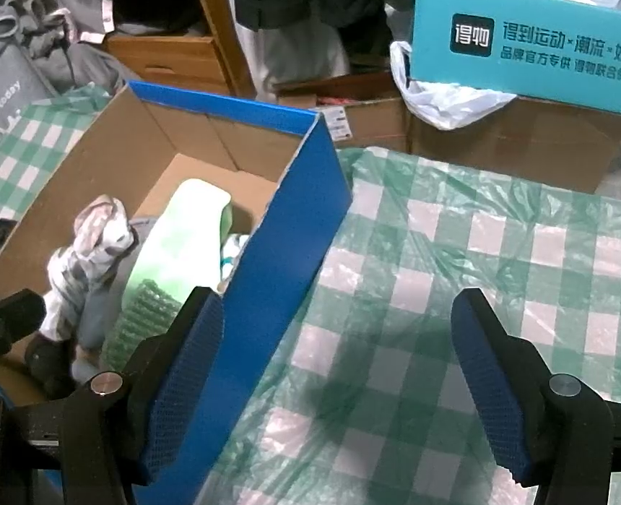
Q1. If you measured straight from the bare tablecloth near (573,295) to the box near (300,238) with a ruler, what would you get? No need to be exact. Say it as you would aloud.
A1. twenty-three centimetres

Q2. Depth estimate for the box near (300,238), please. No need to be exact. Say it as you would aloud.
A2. thirty-two centimetres

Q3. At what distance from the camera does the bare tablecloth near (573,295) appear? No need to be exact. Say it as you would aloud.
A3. thirty-three centimetres

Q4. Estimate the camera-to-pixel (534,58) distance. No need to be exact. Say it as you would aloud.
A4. forty-five centimetres

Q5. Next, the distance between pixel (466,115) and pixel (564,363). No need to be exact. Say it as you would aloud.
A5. thirty-three centimetres

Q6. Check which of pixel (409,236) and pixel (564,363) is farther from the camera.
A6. pixel (409,236)

